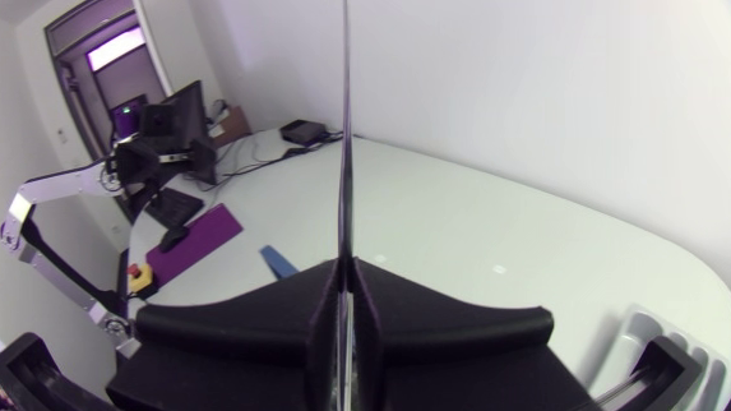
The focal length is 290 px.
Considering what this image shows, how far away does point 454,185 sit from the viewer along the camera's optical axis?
0.708 m

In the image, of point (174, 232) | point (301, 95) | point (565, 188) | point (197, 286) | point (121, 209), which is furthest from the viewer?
point (121, 209)

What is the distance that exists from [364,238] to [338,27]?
0.677 metres

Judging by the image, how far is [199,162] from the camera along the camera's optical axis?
1.121ft

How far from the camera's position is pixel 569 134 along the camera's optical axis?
1.613ft

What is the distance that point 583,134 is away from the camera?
0.464 metres

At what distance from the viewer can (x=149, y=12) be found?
5.232 feet

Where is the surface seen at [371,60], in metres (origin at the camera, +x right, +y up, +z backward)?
(0.024, 0.441, -0.809)

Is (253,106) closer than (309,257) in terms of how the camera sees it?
No

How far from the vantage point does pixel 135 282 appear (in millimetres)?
578

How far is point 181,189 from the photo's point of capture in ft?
3.813

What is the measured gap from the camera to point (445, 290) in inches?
18.76

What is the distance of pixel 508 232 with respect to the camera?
1.763ft

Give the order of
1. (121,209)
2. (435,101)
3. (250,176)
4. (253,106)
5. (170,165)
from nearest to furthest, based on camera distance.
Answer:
(170,165) → (435,101) → (250,176) → (253,106) → (121,209)

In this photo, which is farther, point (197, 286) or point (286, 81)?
point (286, 81)

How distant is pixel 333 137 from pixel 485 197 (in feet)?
2.204

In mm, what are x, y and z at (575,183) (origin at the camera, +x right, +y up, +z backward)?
(481, 43, -533)

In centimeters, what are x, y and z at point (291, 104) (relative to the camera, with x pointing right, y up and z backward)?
(-37.6, 51.7, -138.5)

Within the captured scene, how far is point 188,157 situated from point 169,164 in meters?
0.028

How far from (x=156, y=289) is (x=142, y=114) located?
563 millimetres

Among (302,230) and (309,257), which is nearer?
(309,257)

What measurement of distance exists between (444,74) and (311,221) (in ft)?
1.650

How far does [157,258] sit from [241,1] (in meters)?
1.311
